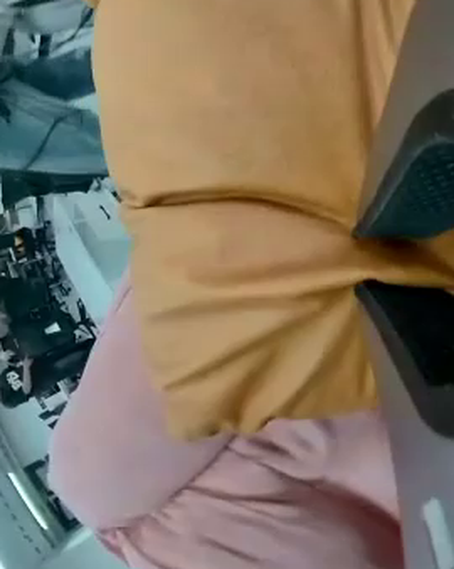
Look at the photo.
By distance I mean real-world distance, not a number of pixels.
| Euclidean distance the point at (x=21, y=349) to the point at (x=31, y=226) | 214.4 cm |
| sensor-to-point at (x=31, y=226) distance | 339.9 cm |
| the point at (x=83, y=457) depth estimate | 22.9 cm |
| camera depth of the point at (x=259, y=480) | 24.0 cm |
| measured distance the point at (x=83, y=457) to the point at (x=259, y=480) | 18.8 cm |
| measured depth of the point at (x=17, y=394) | 212.4 cm |
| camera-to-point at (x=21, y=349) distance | 229.4 cm |
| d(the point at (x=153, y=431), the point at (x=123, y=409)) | 3.7 cm |
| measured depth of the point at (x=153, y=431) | 23.3 cm |
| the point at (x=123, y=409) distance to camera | 23.1 cm |
